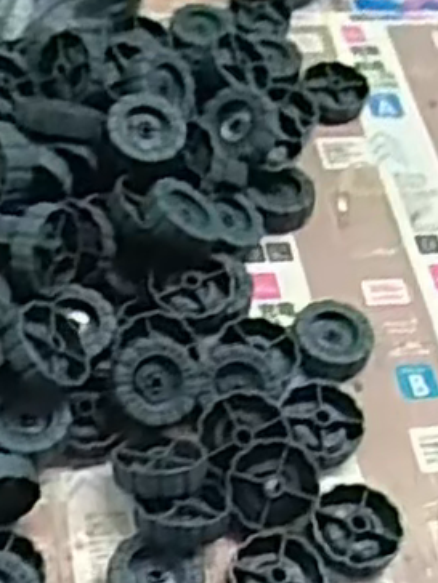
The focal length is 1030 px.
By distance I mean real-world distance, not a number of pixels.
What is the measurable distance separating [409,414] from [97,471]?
14.9cm

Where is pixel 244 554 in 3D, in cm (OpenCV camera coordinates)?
(1.1, 10.9, 41.8)

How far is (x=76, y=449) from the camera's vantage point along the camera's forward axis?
1.400 feet

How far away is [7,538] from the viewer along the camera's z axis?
0.40 m

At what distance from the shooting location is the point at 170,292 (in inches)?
18.89

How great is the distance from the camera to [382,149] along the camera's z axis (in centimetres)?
58.6

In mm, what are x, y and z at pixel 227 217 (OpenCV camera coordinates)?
(4, -36, 520)

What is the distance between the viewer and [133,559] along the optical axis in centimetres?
40.5

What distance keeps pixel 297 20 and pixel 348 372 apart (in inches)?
10.37

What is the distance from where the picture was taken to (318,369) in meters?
0.48

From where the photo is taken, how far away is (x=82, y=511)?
424 millimetres

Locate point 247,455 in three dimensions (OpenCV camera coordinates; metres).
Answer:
(0.012, 0.069, 0.428)

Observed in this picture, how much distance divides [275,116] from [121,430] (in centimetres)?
18.6

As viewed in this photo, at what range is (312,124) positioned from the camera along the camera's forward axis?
581 millimetres

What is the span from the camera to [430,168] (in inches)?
22.85
